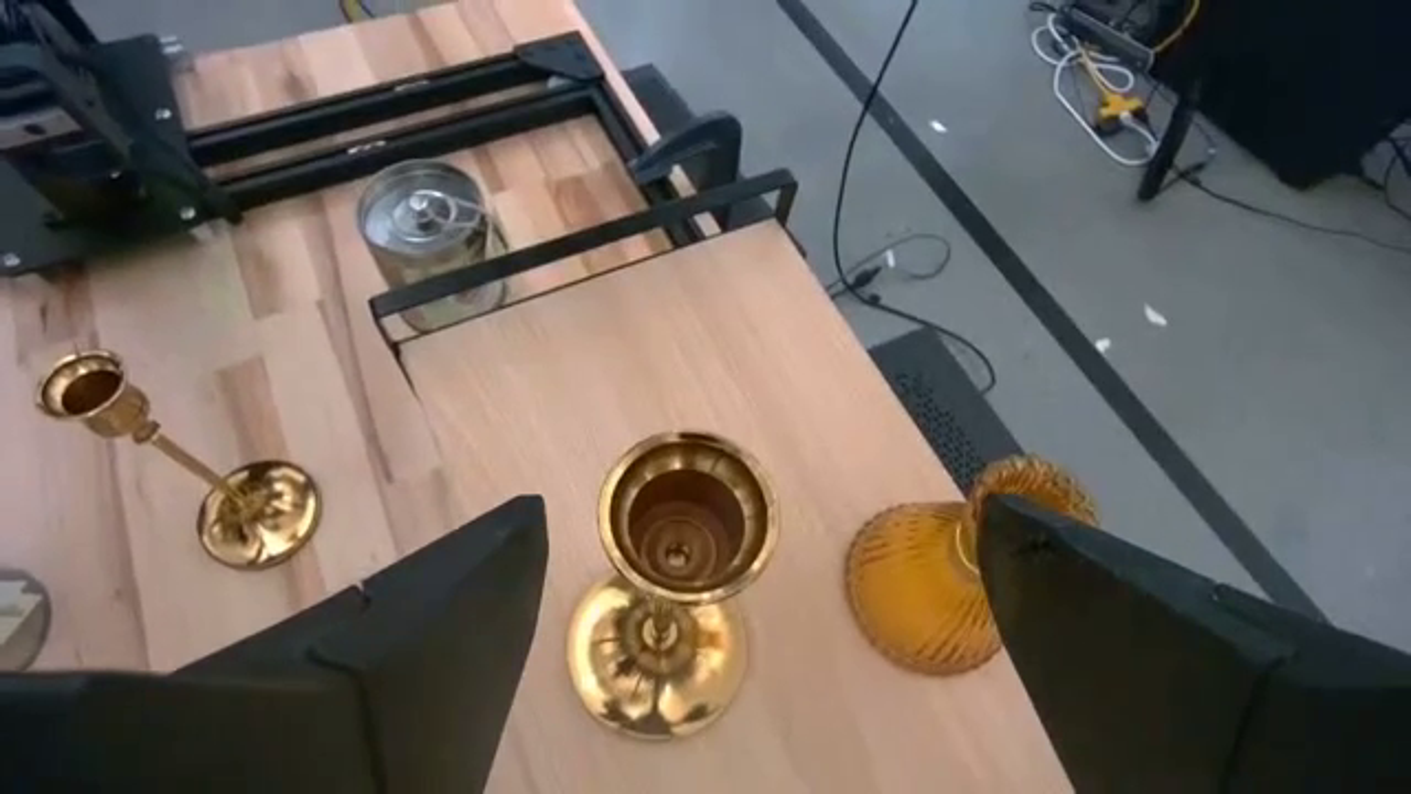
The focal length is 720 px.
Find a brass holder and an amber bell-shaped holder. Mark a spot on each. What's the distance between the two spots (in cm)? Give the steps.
Brass holder: at (261, 506), depth: about 41.5 cm
Amber bell-shaped holder: at (918, 603), depth: about 26.0 cm
Offset in the image plane: about 33.6 cm
Depth offset = 41.5 - 26.0 = 15.5 cm
Distance = sqrt(offset in the image plane^2 + depth offset^2) = sqrt(33.6^2 + 15.5^2) = 37.0 cm
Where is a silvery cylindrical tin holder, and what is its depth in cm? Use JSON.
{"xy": [428, 228], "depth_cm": 43.1}
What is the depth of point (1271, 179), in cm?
187.2
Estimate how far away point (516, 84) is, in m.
0.605
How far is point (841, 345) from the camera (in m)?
0.342
